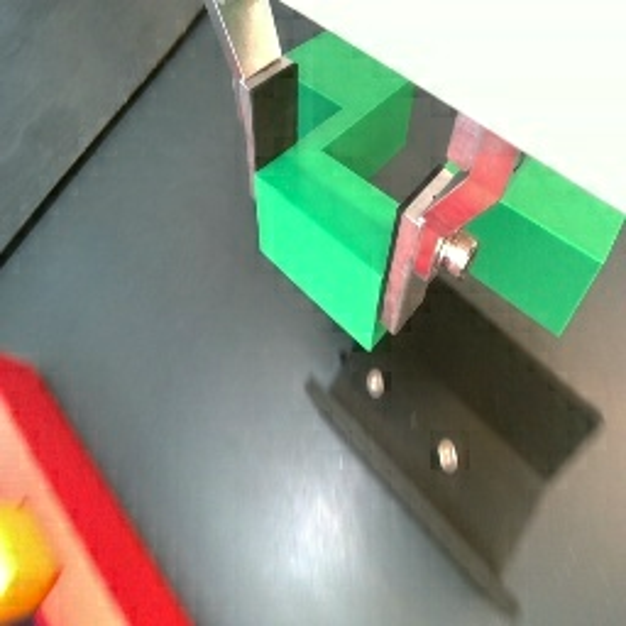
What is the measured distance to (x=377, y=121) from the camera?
192 mm

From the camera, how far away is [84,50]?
323 millimetres

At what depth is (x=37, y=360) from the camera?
0.964ft

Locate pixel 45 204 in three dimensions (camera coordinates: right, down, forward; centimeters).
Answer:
(-23.2, -7.5, 33.8)

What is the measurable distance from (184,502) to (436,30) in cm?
24.1

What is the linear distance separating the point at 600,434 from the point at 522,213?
13.3 centimetres

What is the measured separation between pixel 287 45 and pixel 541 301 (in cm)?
27.7

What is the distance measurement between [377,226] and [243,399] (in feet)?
0.488

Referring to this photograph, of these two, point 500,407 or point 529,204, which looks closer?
point 529,204

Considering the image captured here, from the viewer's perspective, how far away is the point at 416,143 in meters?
0.287

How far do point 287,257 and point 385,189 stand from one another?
0.466 ft

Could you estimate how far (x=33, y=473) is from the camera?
209 millimetres

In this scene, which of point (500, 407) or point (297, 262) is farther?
point (500, 407)

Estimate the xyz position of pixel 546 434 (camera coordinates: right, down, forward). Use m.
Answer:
(0.127, 0.047, 0.200)

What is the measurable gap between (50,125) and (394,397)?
1.070 ft

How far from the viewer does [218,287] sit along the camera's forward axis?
283 mm

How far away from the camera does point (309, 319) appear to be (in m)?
0.264

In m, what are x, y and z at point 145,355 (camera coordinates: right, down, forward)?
(-0.117, 0.022, 0.278)

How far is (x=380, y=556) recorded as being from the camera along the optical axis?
21.7cm

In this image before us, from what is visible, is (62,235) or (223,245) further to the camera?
(62,235)

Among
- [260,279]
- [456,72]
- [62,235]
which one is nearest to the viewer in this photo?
[456,72]

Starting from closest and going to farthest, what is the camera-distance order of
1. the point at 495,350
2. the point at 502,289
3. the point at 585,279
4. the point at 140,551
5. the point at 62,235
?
the point at 585,279
the point at 502,289
the point at 495,350
the point at 140,551
the point at 62,235

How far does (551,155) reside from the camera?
65mm
